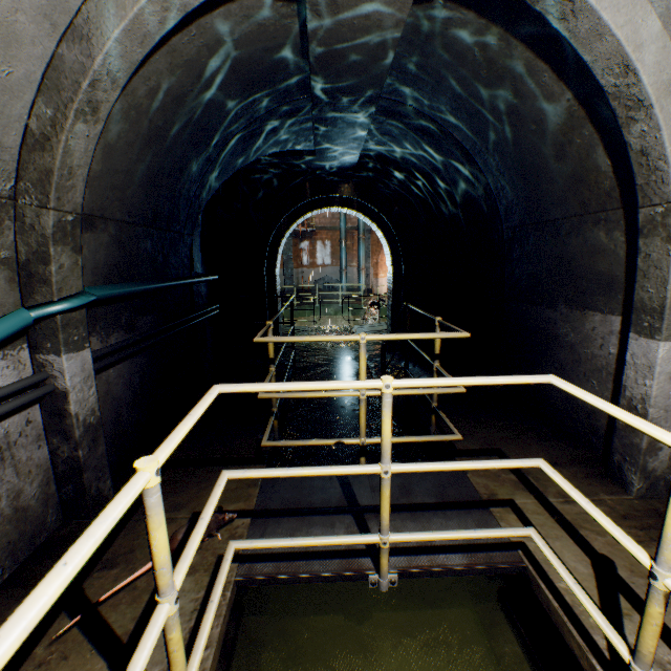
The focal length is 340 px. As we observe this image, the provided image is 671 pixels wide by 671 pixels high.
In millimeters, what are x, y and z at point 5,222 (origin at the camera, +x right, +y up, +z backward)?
(-1955, 668, -1989)

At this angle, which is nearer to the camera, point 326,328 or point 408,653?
point 408,653

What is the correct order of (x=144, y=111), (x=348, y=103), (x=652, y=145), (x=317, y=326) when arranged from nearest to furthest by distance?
(x=652, y=145), (x=144, y=111), (x=348, y=103), (x=317, y=326)

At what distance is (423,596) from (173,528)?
2168mm

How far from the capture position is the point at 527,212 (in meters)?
3.98

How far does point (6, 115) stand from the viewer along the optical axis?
1816mm

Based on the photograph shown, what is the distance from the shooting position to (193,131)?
3500 millimetres

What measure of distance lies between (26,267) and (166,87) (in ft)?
5.97

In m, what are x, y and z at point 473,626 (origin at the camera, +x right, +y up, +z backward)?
(1.09, -2.31, -2.66)

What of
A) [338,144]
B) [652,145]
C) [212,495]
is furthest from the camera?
[338,144]

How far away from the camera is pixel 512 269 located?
455 centimetres

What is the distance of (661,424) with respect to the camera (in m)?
2.51

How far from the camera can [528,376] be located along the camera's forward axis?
1784 mm

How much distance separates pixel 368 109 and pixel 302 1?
6.00 feet

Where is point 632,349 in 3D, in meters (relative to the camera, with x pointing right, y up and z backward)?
(2.30, -0.11, -2.60)

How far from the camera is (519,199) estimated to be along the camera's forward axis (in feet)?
13.3

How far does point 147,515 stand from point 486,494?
2548 mm

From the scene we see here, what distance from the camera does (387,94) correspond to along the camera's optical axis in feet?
13.5

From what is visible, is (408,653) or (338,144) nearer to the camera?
(408,653)

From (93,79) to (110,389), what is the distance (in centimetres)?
237

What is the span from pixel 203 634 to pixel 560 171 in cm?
438

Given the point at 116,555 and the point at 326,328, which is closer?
the point at 116,555

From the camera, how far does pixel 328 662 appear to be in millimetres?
2439
